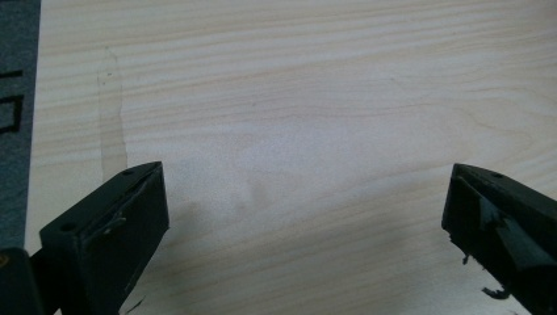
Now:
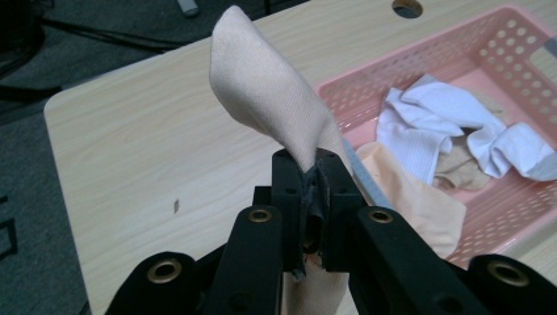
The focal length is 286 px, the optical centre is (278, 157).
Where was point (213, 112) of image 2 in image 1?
out of view
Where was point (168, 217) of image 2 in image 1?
out of view
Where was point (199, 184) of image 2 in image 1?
out of view
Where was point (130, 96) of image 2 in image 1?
out of view
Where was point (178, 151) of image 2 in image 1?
out of view
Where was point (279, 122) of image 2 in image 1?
moved
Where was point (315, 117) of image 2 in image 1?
moved
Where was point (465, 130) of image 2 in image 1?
out of view
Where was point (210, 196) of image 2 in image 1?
out of view
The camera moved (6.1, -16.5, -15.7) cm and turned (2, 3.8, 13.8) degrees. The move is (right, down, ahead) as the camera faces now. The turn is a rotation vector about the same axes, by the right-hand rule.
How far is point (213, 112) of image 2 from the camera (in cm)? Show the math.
Same point in image 1: out of view, so can't triangulate
Depth by eye: about 37.0 cm
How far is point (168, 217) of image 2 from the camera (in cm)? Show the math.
Same point in image 1: out of view, so can't triangulate
Depth by eye: about 31.6 cm
